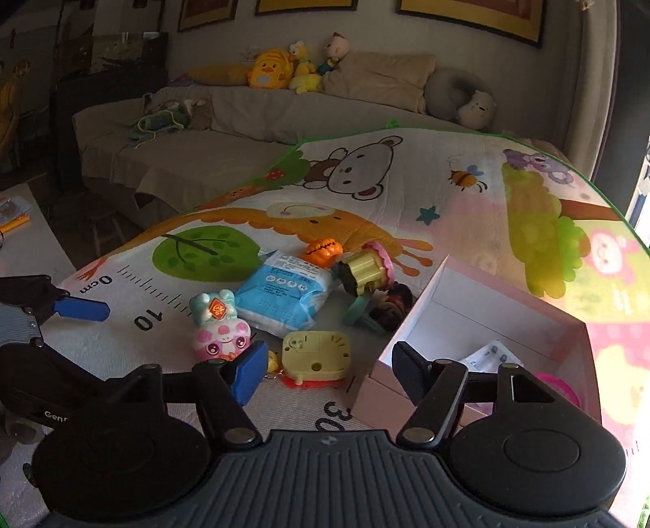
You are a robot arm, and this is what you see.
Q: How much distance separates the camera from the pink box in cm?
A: The z-distance from the camera to the pink box is 33.4 centimetres.
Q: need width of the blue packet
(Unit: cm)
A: The span of the blue packet from edge to edge is 7.4 centimetres.
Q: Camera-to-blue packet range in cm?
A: The blue packet is at a depth of 26.5 centimetres.
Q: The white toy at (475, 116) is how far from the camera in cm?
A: Looking through the camera, the white toy at (475, 116) is about 100.3 centimetres away.
